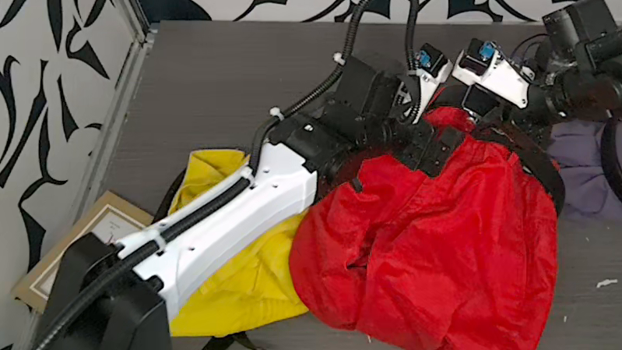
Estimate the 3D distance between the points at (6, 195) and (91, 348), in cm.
55.0
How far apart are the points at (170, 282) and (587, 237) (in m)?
0.694
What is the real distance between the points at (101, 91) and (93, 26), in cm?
13.4
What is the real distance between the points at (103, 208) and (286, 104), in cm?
50.6
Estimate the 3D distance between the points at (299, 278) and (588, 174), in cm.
48.9
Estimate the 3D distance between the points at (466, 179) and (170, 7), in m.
0.775
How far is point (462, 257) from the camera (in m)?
0.736
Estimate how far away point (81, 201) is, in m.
1.030
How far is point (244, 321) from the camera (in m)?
0.811
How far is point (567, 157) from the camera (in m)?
0.968
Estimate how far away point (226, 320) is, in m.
0.801
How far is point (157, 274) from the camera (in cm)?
44.4
